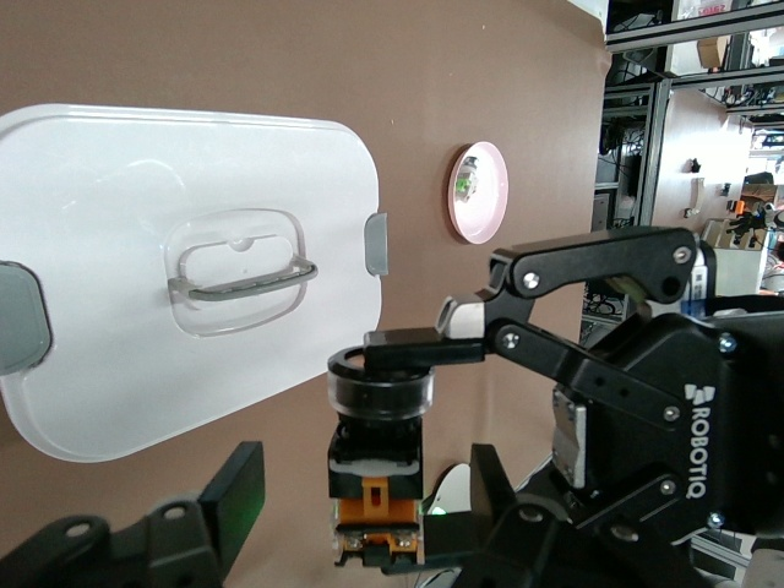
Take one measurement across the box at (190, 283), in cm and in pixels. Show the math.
True span ≈ 30.5 cm
Edges: (25, 283), (380, 283)
Span in pixels = 380 - 25 = 355 px
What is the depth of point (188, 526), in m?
0.11
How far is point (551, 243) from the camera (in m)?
0.16
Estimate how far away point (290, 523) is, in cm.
68.1
